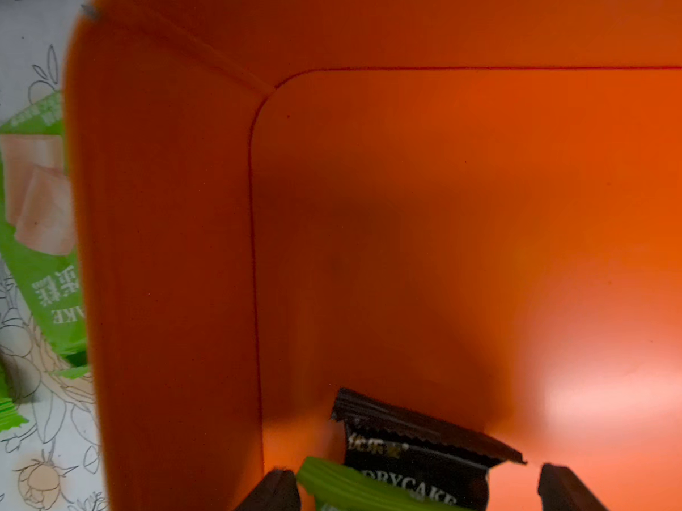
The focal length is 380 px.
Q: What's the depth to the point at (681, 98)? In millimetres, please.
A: Its depth is about 86mm.
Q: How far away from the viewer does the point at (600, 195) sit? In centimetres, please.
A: I'd estimate 9.4cm.
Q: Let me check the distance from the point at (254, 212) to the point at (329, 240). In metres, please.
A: Close to 0.024m.
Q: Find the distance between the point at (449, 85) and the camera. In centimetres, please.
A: I'd estimate 10.2cm.
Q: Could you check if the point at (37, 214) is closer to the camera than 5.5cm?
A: No
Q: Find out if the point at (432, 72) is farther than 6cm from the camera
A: Yes
